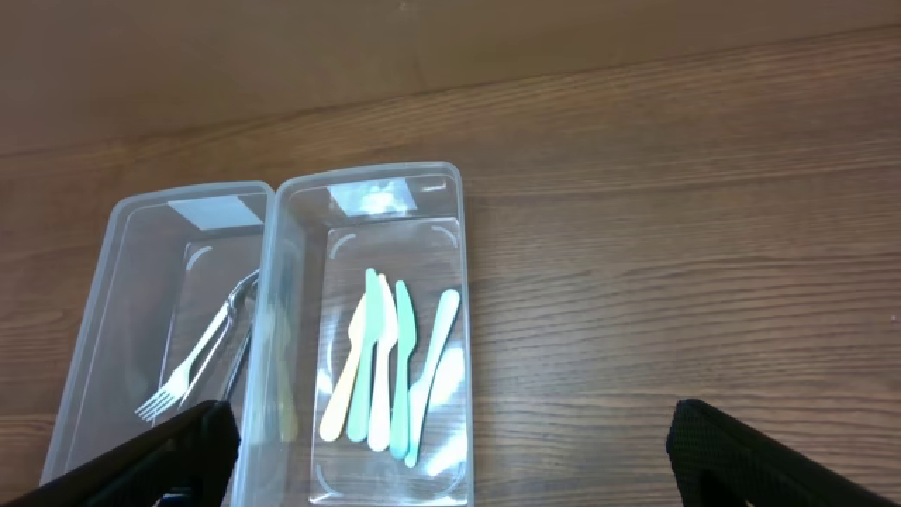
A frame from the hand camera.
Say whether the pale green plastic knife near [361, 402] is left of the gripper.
yes
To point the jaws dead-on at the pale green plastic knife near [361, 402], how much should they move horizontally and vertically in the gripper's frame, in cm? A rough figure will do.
The gripper should go 9 cm to the left and 25 cm down.
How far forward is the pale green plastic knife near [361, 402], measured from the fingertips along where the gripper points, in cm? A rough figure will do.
28 cm or so.
